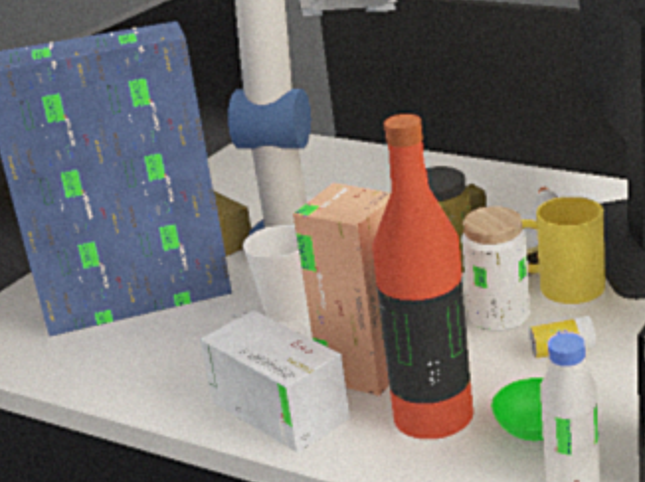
What's the distance to the box seen at (107,174) from the camera position? Tell me briefly. -> About 131 cm from the camera.
which one is more distant the jar seen at (495,269) or the bottle seen at (570,419)
Tell me briefly. -> The jar is deeper.
Which is the more faraway one, pixel (159,101) or pixel (580,469)? Tell me briefly. -> It's pixel (159,101).
Which is the far one, pixel (276,417) or pixel (531,249)? Tell me briefly. -> Pixel (531,249) is deeper.
What is the direct line distance between pixel (531,249) and the jar seen at (495,269)? Tell me briefly. -> About 13 cm, straight-line.
